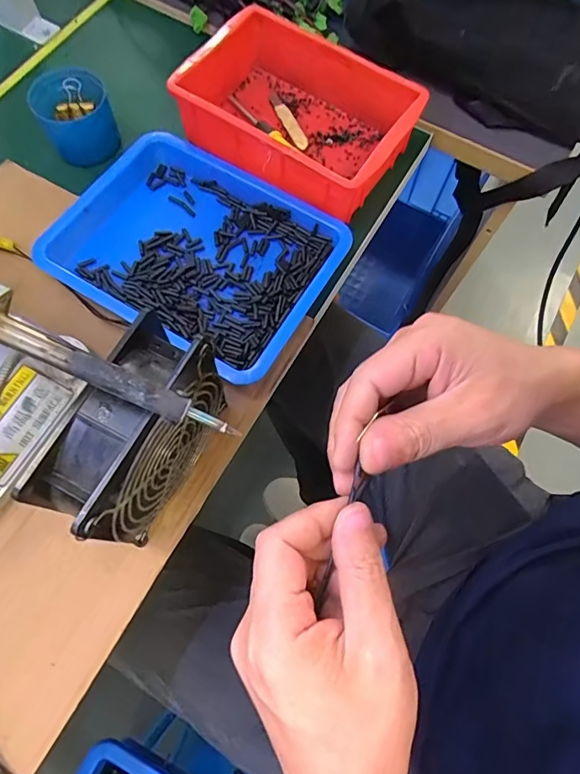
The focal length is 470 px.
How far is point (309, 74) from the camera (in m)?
0.408
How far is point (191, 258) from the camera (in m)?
0.384
